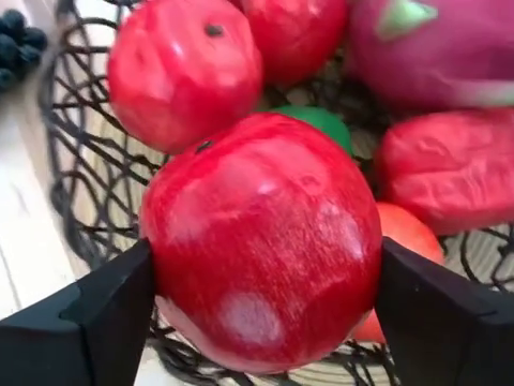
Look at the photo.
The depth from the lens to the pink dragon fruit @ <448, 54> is 168 millimetres.
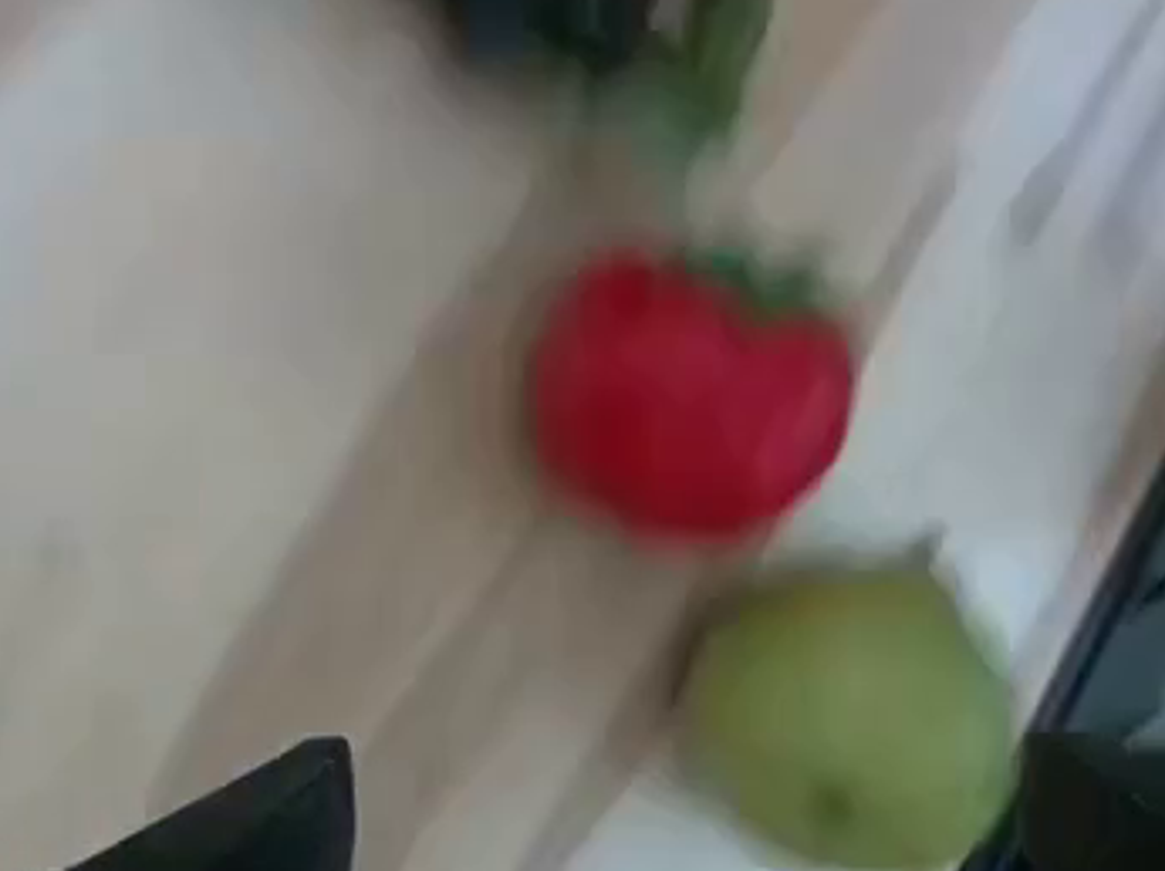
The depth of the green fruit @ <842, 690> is 239 millimetres.
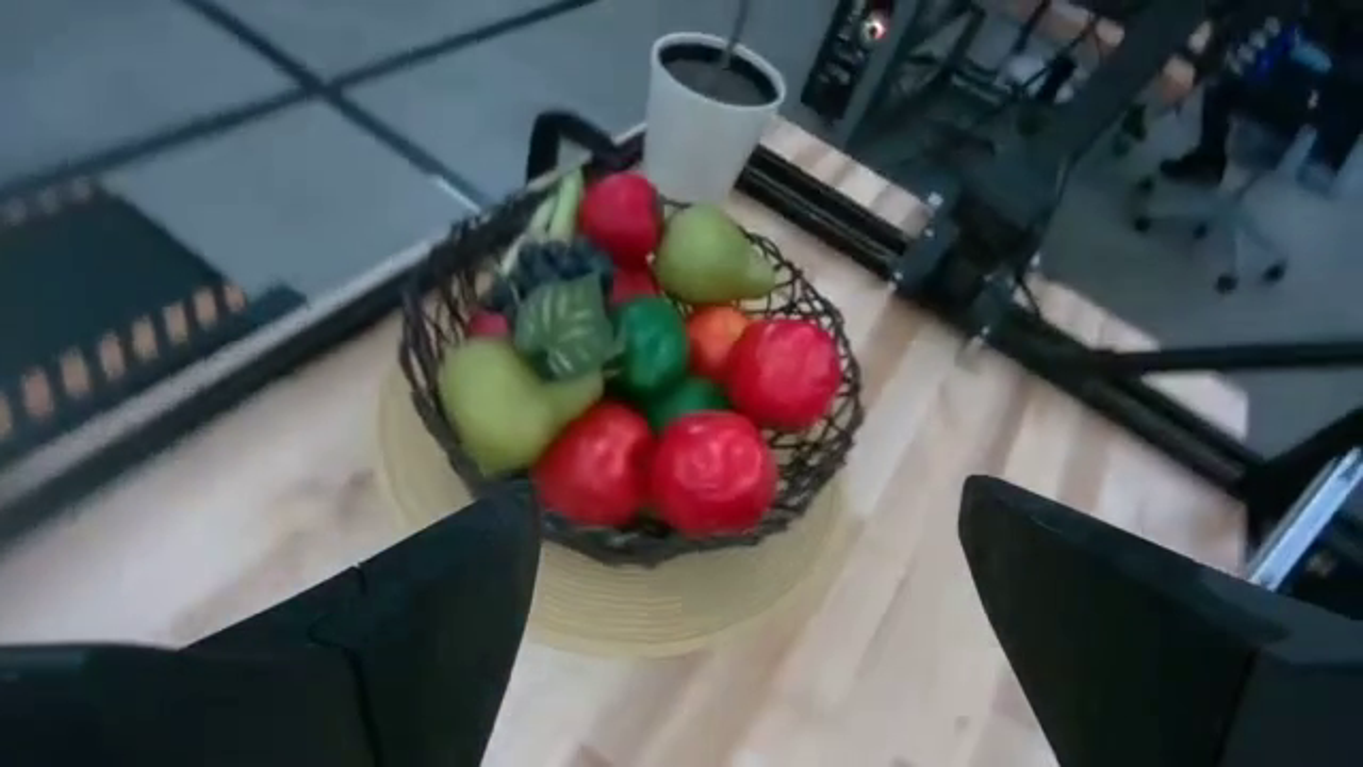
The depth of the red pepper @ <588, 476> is 422 millimetres.
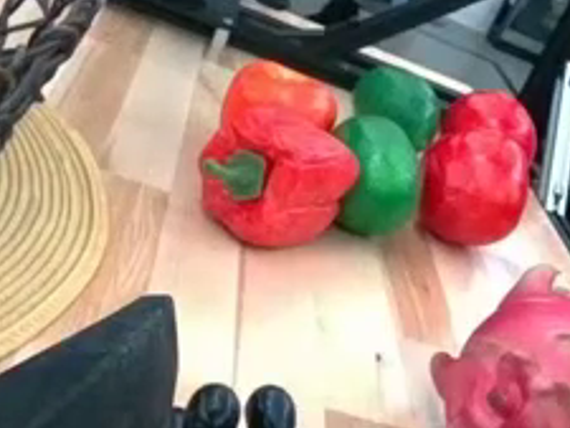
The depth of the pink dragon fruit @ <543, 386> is 326 millimetres.
